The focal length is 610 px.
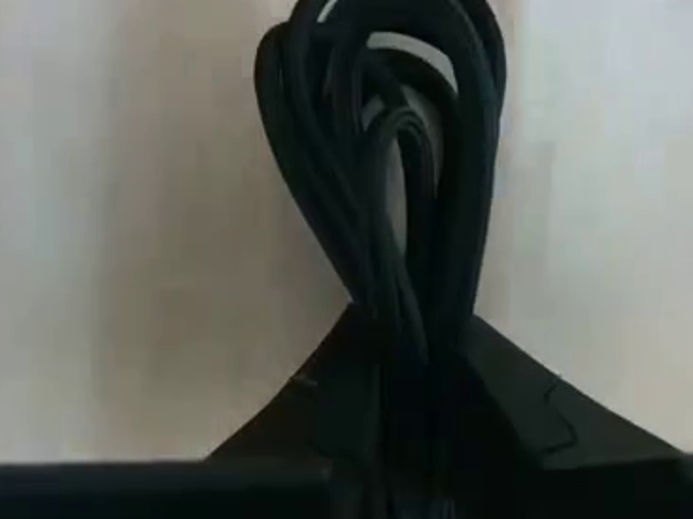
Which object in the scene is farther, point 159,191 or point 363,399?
point 159,191

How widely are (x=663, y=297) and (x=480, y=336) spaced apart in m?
0.04

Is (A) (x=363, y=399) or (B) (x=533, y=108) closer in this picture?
(A) (x=363, y=399)

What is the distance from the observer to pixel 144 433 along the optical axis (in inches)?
4.26

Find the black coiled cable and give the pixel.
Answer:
(391, 123)

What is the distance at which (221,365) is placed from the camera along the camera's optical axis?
107mm

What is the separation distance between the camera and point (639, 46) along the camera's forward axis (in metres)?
0.10

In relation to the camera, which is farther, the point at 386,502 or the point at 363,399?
the point at 386,502

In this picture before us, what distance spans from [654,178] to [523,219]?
24 millimetres

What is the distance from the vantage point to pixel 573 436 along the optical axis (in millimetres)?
62

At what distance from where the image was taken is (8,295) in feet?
0.35

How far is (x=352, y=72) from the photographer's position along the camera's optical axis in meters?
0.10

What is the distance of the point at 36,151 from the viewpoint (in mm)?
104

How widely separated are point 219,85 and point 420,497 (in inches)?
2.91

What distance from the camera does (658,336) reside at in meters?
0.11

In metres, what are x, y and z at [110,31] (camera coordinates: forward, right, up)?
(0.102, -0.040, 0.038)

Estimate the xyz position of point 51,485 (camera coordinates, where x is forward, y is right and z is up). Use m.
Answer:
(0.036, -0.017, -0.013)

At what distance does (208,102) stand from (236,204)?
0.059 ft
